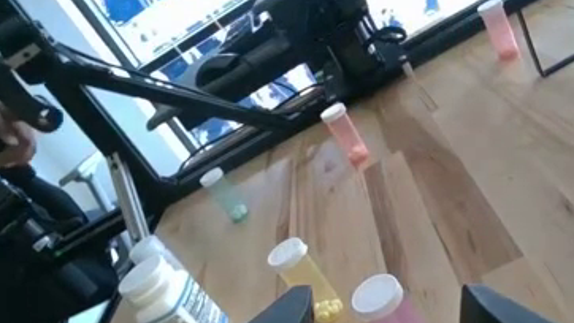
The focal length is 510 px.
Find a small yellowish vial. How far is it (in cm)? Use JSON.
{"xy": [292, 263], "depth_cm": 33.5}
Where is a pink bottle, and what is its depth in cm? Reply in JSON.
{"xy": [379, 303], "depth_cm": 25.3}
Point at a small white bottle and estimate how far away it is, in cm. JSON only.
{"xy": [183, 319], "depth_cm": 37.2}
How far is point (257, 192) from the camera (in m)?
0.63
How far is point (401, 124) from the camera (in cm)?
57.3
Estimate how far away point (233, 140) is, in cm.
79.1
